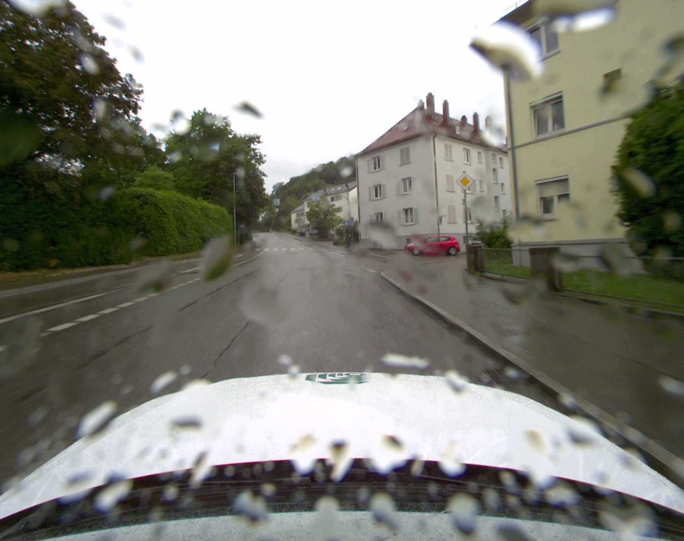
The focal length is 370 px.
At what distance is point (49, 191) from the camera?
1389 cm

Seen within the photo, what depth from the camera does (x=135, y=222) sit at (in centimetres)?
1858

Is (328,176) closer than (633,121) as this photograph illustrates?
No

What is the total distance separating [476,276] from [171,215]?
19324mm

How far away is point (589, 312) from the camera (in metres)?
5.98

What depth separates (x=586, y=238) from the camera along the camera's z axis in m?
12.0

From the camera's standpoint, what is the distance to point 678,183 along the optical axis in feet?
22.3

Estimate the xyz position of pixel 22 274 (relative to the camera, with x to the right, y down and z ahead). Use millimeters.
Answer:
(-11055, 106, 12600)

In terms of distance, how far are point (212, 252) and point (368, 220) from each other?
51.7 ft

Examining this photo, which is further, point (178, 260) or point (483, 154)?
point (483, 154)

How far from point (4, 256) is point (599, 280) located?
16999 mm

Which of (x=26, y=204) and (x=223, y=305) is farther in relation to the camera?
(x=26, y=204)

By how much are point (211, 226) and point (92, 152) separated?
15914 mm

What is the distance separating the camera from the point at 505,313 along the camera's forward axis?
6.42m

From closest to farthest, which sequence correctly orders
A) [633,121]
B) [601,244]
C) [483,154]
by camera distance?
[633,121]
[601,244]
[483,154]

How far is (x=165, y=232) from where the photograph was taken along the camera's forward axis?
22450 millimetres

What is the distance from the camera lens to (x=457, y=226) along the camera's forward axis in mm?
33250

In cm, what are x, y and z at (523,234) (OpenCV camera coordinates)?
(661, -135, 1383)

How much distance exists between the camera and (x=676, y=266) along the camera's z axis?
5.24 m

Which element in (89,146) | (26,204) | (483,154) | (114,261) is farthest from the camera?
(483,154)

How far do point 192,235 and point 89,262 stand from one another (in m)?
10.7

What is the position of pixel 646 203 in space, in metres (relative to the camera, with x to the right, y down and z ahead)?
(6.01, -1.33, 7.49)

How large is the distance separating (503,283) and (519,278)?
363 millimetres
